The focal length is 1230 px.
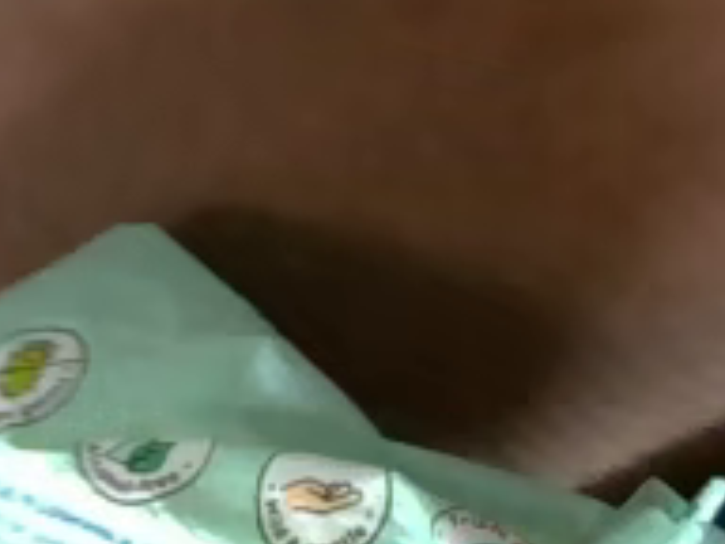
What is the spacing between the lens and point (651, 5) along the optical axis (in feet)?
0.43

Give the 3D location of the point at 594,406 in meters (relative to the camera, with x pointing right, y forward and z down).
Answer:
(0.028, 0.147, 0.016)

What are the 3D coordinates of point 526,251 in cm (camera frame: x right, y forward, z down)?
(1.9, 14.2, -0.2)

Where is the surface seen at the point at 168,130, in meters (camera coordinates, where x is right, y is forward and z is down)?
(-0.021, 0.142, -0.016)

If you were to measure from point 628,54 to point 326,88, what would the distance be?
0.111 feet

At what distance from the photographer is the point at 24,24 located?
14.1cm

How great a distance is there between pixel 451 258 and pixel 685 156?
0.03m

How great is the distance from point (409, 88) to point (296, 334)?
0.108 feet

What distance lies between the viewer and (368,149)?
140 millimetres

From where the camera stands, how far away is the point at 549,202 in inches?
5.49

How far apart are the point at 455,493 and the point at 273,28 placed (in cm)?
6.0

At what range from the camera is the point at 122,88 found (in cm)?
14.2

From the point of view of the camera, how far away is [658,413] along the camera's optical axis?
0.15m

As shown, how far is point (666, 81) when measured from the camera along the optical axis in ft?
0.44

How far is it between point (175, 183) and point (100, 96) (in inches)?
0.50

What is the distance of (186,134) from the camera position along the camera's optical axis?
0.14 meters

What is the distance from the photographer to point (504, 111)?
0.14 metres

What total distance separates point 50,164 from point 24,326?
24 mm
